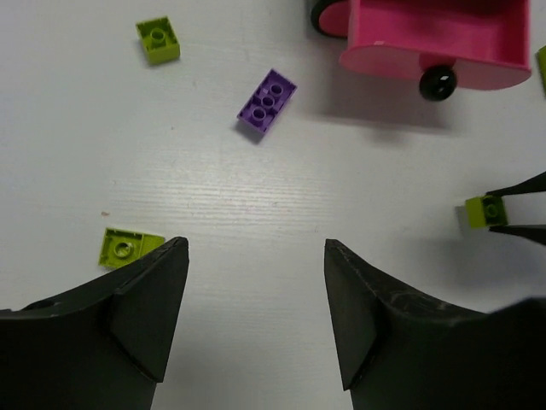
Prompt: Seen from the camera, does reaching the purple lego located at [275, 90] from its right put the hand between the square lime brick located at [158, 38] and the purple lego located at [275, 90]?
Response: no

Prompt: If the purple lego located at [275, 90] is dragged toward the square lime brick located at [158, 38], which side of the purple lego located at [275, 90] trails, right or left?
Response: right

